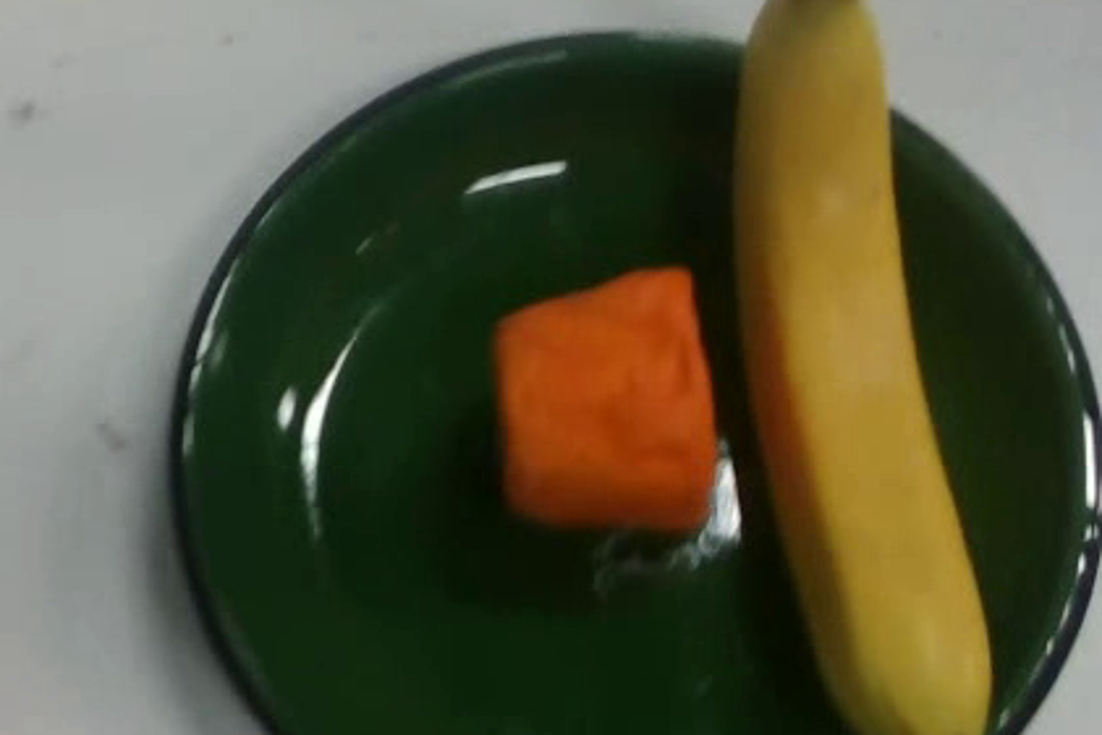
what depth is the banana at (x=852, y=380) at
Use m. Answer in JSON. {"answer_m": 0.37}
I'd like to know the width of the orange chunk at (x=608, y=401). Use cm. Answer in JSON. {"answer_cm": 5}
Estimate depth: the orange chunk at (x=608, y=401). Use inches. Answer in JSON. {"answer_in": 14}
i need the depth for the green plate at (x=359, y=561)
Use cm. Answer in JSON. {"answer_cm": 40}
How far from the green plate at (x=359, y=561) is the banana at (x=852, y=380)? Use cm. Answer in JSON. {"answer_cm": 13}
